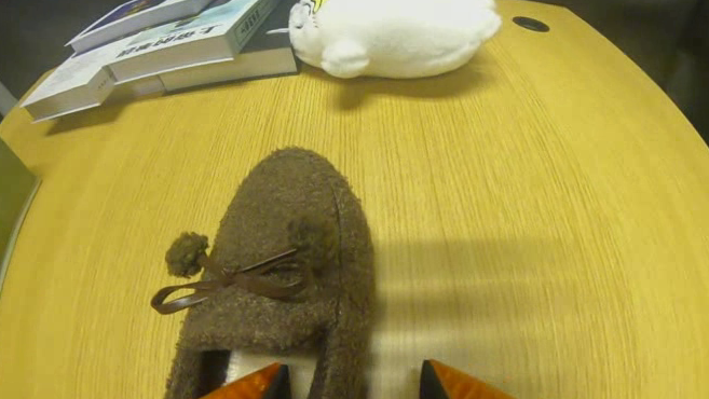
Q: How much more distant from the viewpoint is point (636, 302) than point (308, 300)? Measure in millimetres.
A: Approximately 28 mm.
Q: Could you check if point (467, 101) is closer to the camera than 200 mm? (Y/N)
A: N
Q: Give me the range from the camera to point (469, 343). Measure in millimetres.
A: The depth is 170 mm.
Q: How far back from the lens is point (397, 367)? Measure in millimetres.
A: It's roughly 166 mm from the lens.
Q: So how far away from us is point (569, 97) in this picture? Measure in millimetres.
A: Point (569, 97) sits about 301 mm away.
